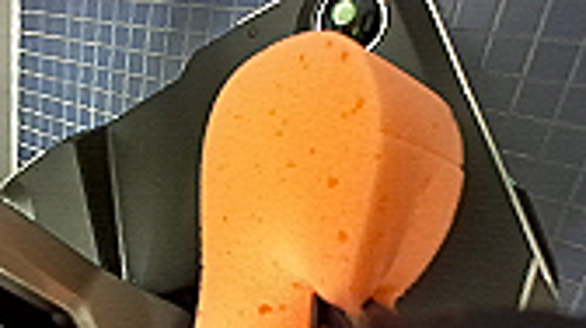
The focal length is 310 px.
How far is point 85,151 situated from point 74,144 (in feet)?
0.048

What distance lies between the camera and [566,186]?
416mm

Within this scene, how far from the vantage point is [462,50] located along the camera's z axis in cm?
43.6

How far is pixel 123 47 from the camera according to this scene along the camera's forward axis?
67.9 centimetres

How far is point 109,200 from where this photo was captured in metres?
0.401

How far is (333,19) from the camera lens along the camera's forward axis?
226 mm

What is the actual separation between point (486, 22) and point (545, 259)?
362 mm

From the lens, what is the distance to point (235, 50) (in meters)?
0.285

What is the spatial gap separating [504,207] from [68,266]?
289 mm

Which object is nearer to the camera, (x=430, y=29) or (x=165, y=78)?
(x=430, y=29)

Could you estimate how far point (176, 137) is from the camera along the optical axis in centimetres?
36.5

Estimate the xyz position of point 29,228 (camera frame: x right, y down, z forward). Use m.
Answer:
(-0.158, 0.038, 0.187)

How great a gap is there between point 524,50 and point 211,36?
1.665 ft

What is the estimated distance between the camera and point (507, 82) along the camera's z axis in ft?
1.385

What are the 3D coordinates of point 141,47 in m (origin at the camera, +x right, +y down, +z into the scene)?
(-0.311, -0.260, 0.659)

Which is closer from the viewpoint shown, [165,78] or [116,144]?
[116,144]

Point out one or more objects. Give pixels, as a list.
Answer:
- orange sponge (322, 176)

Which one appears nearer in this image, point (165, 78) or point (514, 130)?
point (514, 130)
